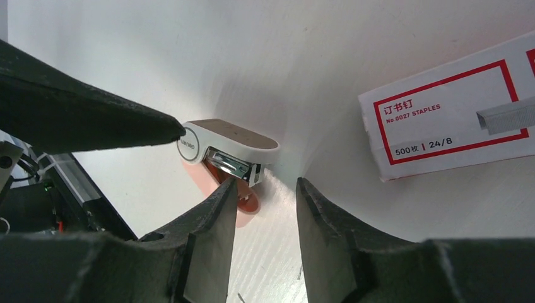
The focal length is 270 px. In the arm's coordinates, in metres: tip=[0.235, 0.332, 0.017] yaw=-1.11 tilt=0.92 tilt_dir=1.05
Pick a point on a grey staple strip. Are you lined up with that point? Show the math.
Grey staple strip: at (510, 117)
Going straight down, the gripper lands at: (267, 182)
Gap right in the image ≈ 0.098 m
Gap up in the image ≈ 0.038 m
Image right, in the arm's axes = (cos(yaw), sin(yaw)) = (cos(-1.11), sin(-1.11)) = (0.445, -0.896)
Image up, in the arm's axes = (-sin(yaw), cos(yaw)) = (0.896, 0.445)
Move = gap right × image right + gap up × image up = 0.098 × (0.445, -0.896) + 0.038 × (0.896, 0.445) = (0.078, -0.071) m
Goal = tip + move = (0.235, 0.332) + (0.078, -0.071) = (0.313, 0.261) m
Length of the move = √(0.078² + (-0.071)²) = 0.105 m
Lined up (within 0.02 m)? 0.105 ≥ 0.02, so no
